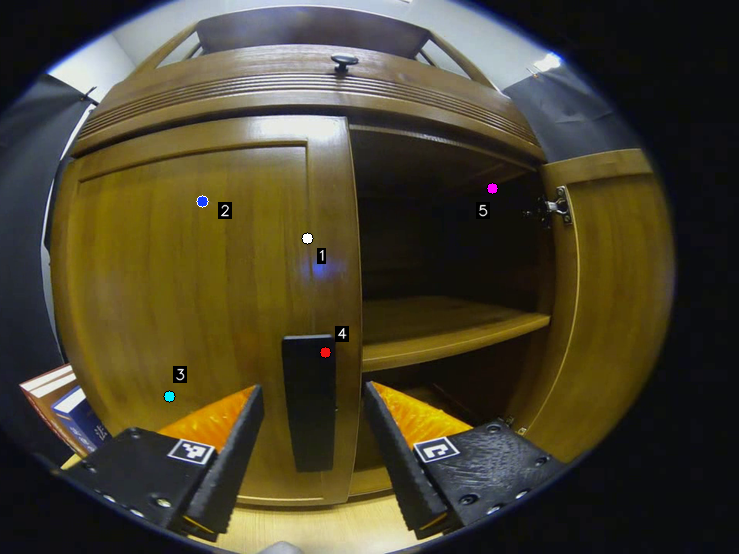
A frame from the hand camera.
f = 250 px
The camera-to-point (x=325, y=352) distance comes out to 13.9 cm.
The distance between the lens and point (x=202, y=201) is 12.5 cm.
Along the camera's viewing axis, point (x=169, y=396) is 11.9 cm out.
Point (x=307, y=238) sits 15.0 cm from the camera.
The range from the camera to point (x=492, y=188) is 33.4 cm.
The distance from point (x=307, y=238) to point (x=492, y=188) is 32.9 cm.
